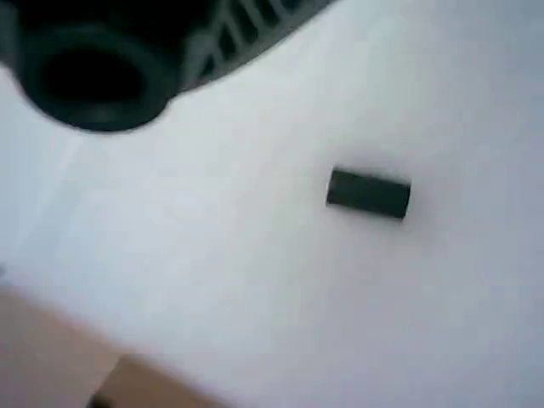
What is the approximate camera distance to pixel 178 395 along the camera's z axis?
1.035 feet

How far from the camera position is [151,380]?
12.40 inches

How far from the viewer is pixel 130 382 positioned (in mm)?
310

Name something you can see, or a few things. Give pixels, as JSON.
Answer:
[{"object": "spare sleeve", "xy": [367, 191]}, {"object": "black sleeve", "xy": [93, 82]}]

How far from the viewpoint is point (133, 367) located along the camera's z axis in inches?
12.44

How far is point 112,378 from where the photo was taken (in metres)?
0.309
